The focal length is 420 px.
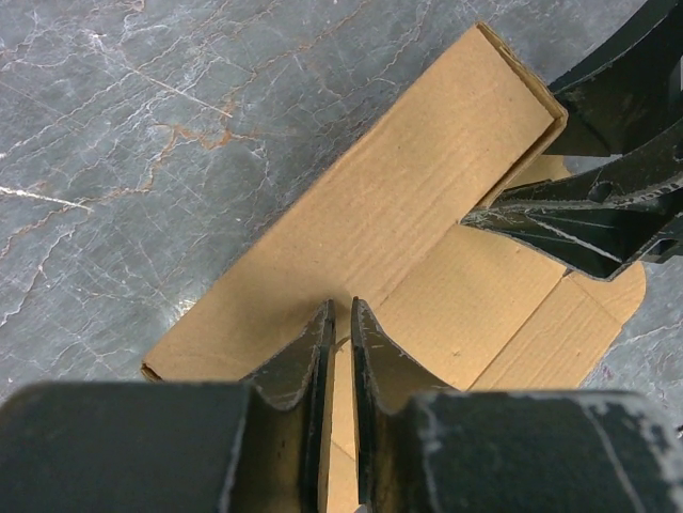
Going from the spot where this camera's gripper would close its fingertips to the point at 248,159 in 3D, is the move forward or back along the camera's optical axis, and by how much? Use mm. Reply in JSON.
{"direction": "forward", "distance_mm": 84}

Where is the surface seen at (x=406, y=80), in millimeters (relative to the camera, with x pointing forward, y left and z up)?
(248, -34, 105)

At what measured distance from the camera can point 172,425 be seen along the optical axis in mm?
32

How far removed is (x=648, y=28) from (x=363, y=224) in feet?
0.427

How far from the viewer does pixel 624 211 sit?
0.170 metres

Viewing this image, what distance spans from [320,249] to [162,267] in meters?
0.117

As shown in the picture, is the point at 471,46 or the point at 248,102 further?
the point at 248,102

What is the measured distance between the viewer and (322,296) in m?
0.151

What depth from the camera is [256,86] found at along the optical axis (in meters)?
0.233

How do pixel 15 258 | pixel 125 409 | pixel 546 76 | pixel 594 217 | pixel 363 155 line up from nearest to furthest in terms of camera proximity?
pixel 125 409 < pixel 363 155 < pixel 594 217 < pixel 15 258 < pixel 546 76

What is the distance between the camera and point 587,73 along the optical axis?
178 millimetres

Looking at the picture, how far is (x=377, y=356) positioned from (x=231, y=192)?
0.538ft

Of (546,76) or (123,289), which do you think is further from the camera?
(546,76)

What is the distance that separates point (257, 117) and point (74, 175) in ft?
0.332

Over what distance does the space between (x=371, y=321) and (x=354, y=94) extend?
0.540ft

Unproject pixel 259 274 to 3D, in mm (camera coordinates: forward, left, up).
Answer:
(149, 31, -6)

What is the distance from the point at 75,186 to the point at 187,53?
0.093 metres

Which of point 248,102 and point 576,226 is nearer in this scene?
point 576,226

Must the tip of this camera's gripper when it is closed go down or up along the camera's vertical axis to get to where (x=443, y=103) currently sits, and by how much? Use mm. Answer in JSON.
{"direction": "up", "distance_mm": 79}

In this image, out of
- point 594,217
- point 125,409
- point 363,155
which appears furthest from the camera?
point 594,217

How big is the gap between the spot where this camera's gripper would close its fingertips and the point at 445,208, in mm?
56

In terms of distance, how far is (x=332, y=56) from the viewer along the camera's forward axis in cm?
24.0

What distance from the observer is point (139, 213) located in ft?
0.732

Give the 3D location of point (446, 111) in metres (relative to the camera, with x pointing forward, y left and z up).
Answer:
(0.160, -0.038, 0.056)

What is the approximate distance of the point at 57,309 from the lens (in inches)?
8.52

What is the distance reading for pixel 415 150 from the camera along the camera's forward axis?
0.158 meters

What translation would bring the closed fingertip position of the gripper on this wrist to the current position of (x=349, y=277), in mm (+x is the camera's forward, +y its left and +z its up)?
(4, -3, 12)
